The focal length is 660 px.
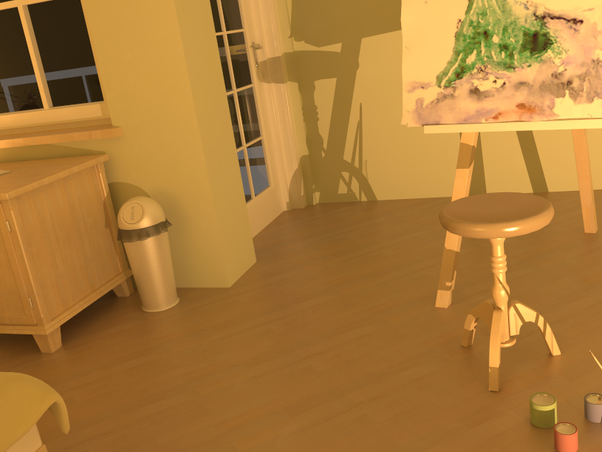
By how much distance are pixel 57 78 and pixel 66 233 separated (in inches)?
35.5

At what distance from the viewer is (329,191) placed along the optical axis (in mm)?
4419

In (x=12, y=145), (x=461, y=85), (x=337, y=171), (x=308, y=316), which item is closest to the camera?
(x=461, y=85)

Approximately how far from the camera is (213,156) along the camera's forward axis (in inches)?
123

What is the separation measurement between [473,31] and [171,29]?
131 centimetres

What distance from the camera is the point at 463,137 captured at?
8.25 feet

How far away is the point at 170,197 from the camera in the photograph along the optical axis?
3181mm

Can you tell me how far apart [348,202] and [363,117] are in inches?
22.9

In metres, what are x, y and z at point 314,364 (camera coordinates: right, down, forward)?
(0.05, 0.50, 2.39)

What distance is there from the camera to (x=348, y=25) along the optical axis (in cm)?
402

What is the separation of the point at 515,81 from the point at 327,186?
219 cm

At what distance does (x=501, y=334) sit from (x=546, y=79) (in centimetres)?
89

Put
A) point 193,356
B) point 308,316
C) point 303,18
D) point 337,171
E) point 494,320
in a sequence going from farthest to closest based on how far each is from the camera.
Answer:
1. point 337,171
2. point 303,18
3. point 308,316
4. point 193,356
5. point 494,320

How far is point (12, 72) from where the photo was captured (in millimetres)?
3436

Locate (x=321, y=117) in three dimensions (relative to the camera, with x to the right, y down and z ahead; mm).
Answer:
(135, -709, 4267)

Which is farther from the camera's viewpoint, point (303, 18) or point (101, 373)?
point (303, 18)

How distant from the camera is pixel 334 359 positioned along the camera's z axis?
2.40 metres

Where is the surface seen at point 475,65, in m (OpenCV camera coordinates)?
(0.64, -0.59, 2.40)

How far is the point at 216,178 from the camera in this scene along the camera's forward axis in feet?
10.3

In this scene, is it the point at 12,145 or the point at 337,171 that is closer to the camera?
the point at 12,145

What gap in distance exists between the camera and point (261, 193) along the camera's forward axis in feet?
13.5

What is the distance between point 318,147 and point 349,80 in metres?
0.49

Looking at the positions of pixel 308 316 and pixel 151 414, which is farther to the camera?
pixel 308 316
